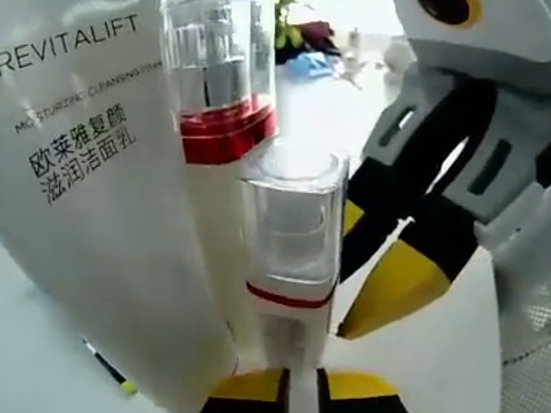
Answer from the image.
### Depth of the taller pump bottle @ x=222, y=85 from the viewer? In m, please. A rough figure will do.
Approximately 0.08 m

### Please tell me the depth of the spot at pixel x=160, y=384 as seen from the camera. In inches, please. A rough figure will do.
Approximately 3 in

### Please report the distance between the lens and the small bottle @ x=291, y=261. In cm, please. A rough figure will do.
Approximately 8 cm

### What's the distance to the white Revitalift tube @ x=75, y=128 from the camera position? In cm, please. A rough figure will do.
Approximately 4 cm

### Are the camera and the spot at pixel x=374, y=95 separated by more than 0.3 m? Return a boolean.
True

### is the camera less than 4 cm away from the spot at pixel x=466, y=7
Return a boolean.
False

